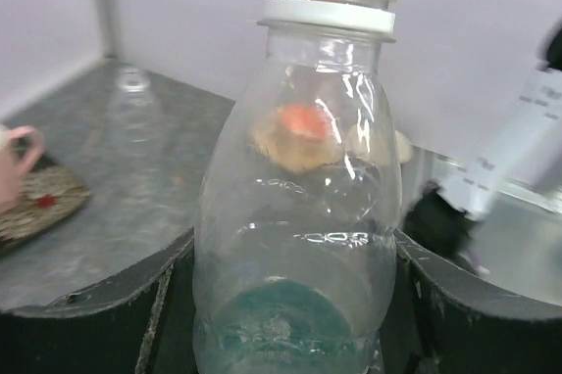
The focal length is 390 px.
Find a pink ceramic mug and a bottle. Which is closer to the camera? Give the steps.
Pink ceramic mug: at (2, 169), depth ≈ 48.1 cm
Bottle: at (294, 277), depth ≈ 8.3 cm
Compare the depths: 8.3 < 48.1
Answer: bottle
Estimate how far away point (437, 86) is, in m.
0.739
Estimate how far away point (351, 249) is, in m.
0.084
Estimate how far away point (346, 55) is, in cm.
8.3
